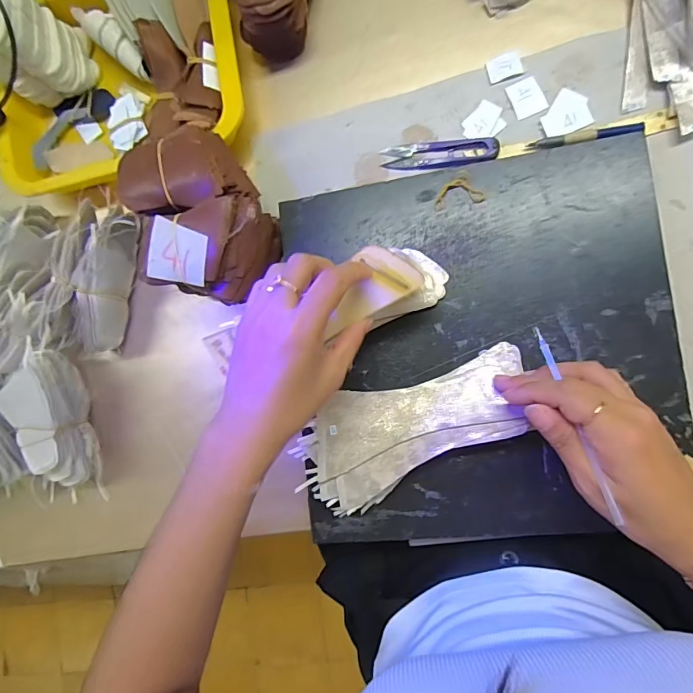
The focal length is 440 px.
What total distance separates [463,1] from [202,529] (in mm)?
481

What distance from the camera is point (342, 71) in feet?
1.373

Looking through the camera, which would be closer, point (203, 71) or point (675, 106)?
point (675, 106)

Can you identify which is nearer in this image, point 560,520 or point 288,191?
point 560,520

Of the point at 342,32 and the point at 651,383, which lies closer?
the point at 651,383

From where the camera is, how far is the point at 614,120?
0.366 meters

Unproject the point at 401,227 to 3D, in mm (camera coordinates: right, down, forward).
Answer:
(47, -101, 377)

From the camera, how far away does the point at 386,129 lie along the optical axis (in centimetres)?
40.3

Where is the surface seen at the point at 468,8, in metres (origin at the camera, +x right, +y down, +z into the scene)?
(0.109, -0.302, 0.396)

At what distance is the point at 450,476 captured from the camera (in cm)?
36.0

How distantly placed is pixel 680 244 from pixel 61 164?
58.9cm

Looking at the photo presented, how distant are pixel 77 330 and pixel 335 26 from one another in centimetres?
38.0

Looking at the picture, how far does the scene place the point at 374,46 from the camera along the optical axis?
0.416 meters

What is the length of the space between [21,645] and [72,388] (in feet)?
4.767

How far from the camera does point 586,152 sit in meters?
0.348

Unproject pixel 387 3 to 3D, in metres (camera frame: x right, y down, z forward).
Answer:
(0.038, -0.321, 0.414)

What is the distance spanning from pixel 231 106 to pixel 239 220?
0.419 feet

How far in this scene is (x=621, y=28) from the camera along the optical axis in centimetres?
36.9

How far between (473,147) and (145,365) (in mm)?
372

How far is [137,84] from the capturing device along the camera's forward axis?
1.474ft

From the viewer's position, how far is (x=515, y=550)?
0.367 metres
